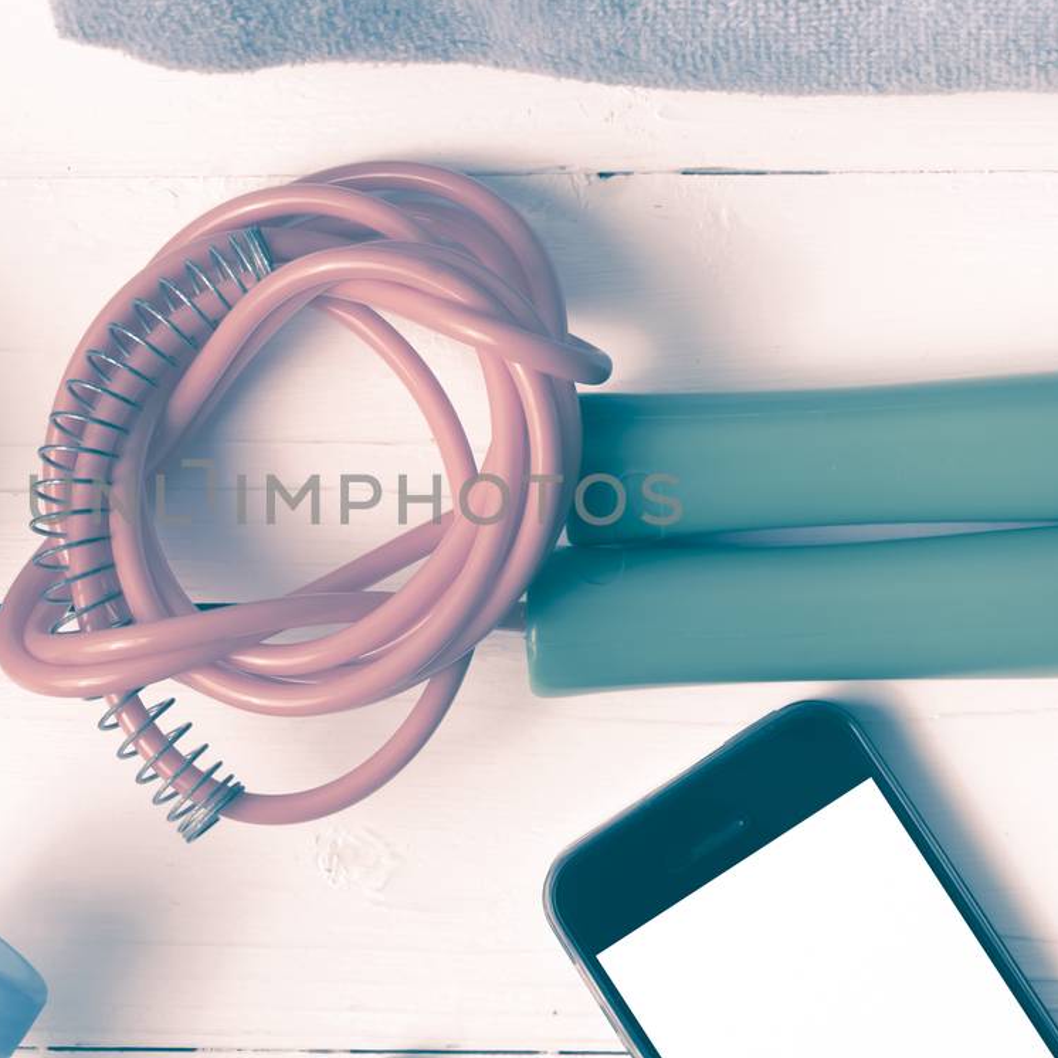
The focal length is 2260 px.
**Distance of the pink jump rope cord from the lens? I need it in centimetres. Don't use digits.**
Thirty-four centimetres

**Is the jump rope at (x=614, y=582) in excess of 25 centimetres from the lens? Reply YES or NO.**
YES

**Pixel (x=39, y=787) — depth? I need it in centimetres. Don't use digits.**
Thirty-seven centimetres

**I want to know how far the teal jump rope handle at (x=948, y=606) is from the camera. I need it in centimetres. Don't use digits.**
Thirty-four centimetres

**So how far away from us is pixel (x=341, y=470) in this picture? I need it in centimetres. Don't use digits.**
Thirty-seven centimetres

